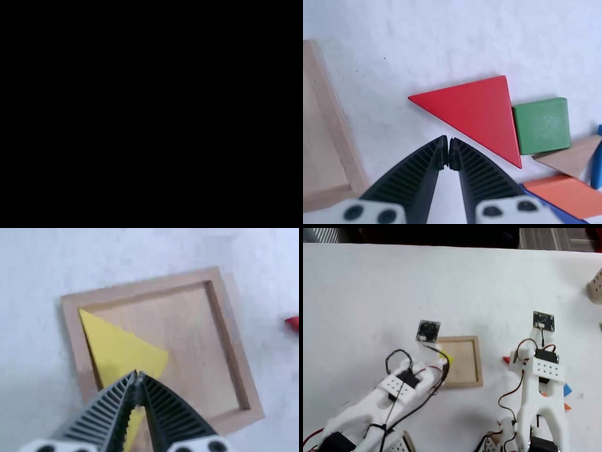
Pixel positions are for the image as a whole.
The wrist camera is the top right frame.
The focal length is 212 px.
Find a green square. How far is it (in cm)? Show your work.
Position in the image: (541, 125)
Endpoints: (516, 131), (568, 121)
Size in the image = sqrt((568 - 516)^2 + (131 - 121)^2) = 53 px
Actual size: about 3.7 cm
Distance from the camera = focal length * actual size / size in the image = 212 * 3.7 / 53 = 14.8 cm
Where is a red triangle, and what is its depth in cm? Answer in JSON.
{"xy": [475, 109], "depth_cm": 15.5}
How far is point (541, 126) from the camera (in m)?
0.155
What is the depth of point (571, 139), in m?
0.164
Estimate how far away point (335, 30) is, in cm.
15.8
